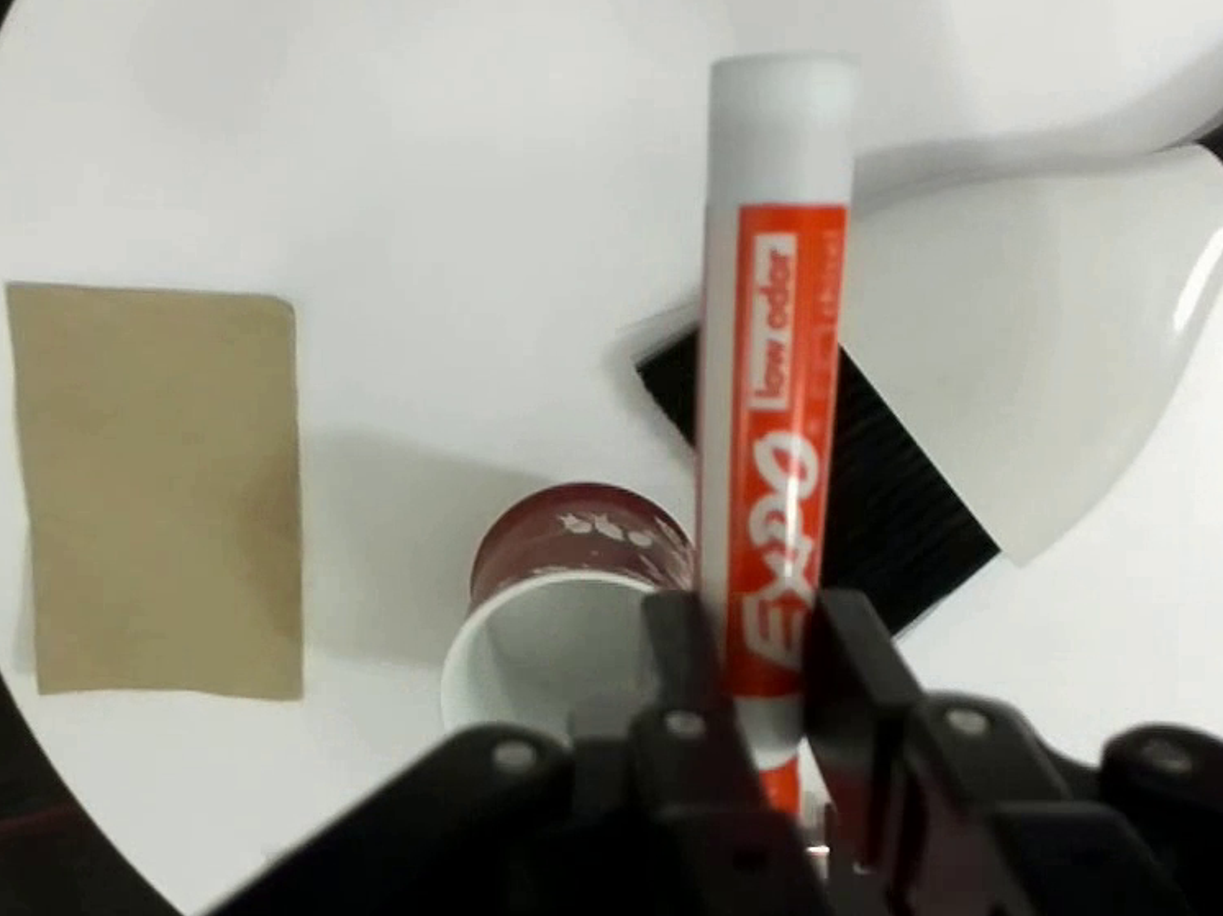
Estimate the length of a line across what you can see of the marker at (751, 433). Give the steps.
Physical size ~ 1.7 cm
Edges: (695, 431), (833, 437)
Size in the image = sqrt((833 - 695)**2 + (437 - 431)**2) = 138 px
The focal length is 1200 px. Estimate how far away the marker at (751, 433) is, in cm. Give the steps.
Distance = focal length * physical size / size in the image = 1200 * 1.7 / 138 = 14.8 cm
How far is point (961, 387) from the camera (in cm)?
41.1
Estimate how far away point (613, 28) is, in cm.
40.3
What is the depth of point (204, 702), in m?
0.511
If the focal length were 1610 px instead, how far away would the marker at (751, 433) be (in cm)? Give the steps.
Distance = focal length * physical size / size in the image = 1610 * 1.7 / 138 = 19.8 cm
